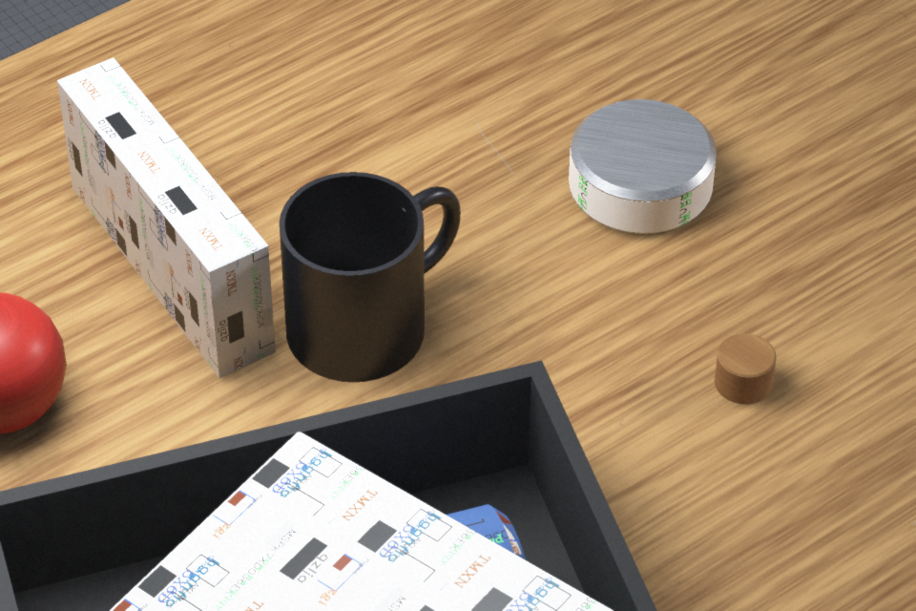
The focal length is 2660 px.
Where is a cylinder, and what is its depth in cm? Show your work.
Pixel: (744, 368)
Opposite edges: (740, 403), (749, 334)
Span in the image = √((749 − 740)² + (403 − 334)²) = 70 px
True span ≈ 3.8 cm
Depth = focal length × true span / span in the image = 2660 × 3.8 / 70 = 144.4 cm
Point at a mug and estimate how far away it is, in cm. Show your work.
Pixel: (363, 304)
Opposite edges: (340, 381), (378, 175)
Span in the image = √((378 − 340)² + (381 − 175)²) = 209 px
True span ≈ 11.5 cm
Depth = focal length × true span / span in the image = 2660 × 11.5 / 209 = 146.4 cm
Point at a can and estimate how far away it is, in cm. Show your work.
Pixel: (641, 166)
Opposite edges: (570, 158), (714, 174)
Span in the image = √((714 − 570)² + (174 − 158)²) = 145 px
True span ≈ 8.4 cm
Depth = focal length × true span / span in the image = 2660 × 8.4 / 145 = 154.1 cm
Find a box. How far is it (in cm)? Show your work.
Pixel: (168, 218)
Opposite edges: (63, 78), (274, 352)
Span in the image = √((274 − 63)² + (352 − 78)²) = 346 px
True span ≈ 19.8 cm
Depth = focal length × true span / span in the image = 2660 × 19.8 / 346 = 152.2 cm
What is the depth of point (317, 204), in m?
1.465
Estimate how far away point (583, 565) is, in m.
1.359
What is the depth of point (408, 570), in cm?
123.0
